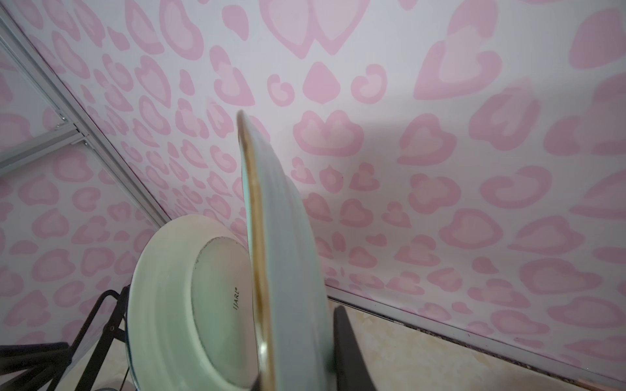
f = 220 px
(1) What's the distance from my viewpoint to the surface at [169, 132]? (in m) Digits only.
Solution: 0.436
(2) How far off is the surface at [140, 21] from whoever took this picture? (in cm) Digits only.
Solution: 31.0
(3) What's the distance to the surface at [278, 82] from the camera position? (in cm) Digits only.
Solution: 28.5
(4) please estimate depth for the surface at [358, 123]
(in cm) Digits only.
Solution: 27.4
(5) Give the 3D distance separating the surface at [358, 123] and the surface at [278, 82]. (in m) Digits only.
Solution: 0.115
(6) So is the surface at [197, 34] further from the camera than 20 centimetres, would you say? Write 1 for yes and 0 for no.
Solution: 1
